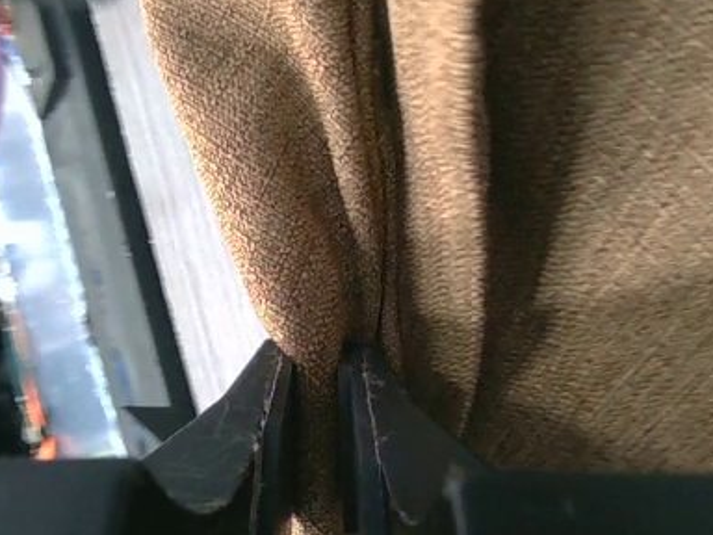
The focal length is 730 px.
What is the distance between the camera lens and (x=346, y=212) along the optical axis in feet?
0.42

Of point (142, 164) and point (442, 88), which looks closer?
point (442, 88)

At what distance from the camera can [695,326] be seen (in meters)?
0.09

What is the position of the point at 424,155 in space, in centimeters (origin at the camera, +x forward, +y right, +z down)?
(11.7, 1.1, -1.8)

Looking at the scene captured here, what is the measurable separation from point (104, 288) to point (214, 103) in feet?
0.86

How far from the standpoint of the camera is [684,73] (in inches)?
3.38

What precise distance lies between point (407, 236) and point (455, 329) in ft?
0.06

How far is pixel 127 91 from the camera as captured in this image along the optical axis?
27.5cm

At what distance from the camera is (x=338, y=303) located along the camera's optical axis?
5.03 inches

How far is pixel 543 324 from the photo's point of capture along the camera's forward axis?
0.11 meters

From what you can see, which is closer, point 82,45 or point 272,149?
point 272,149

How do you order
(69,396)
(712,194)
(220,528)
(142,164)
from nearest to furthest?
(220,528), (712,194), (142,164), (69,396)

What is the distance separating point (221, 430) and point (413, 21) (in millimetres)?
66

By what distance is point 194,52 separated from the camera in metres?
0.12

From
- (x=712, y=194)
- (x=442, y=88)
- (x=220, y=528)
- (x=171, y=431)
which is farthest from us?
(x=171, y=431)

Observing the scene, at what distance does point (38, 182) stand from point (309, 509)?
39.8 centimetres

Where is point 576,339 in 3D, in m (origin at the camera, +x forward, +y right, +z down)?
(0.108, 0.033, 0.011)

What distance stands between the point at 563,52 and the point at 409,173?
0.03m

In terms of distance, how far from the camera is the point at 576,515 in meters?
0.03

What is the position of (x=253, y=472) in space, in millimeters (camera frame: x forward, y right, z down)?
(79, -11, 22)

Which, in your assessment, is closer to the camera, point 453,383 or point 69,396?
point 453,383

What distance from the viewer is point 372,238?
4.97 inches
